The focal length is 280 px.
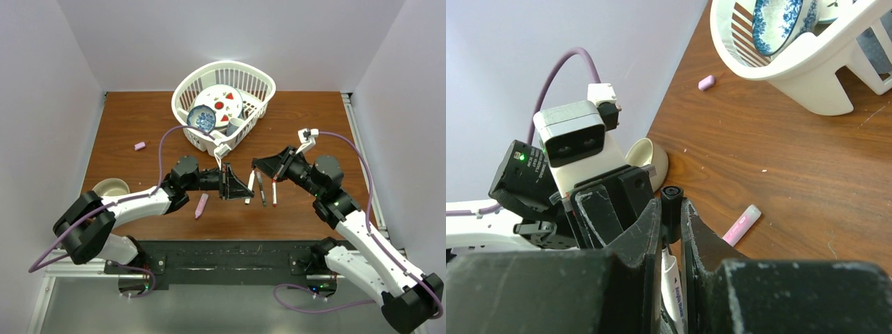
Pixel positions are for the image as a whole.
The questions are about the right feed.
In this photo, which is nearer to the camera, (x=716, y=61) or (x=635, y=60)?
(x=716, y=61)

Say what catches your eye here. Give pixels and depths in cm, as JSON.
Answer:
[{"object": "black cap", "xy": [671, 193], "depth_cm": 13.6}]

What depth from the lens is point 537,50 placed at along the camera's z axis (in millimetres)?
657

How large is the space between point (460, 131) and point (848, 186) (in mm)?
770

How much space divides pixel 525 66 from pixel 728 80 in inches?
18.93

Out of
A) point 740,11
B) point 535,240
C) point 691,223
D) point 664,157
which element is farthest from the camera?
point 664,157

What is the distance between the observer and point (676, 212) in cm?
13.8

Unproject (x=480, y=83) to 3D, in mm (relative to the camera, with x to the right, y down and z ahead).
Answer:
(-443, -200, 618)

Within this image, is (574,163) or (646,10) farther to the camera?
(646,10)

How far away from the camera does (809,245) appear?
344 mm

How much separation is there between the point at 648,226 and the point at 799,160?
35.2 centimetres

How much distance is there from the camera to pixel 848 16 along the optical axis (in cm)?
22.5

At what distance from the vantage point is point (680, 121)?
694 millimetres

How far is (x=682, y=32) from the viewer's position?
824 mm

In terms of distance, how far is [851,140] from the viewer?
348 mm

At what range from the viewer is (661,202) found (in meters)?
0.135

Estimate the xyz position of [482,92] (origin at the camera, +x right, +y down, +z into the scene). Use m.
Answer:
(-0.441, -0.183, 0.624)

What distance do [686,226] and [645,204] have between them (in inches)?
4.46
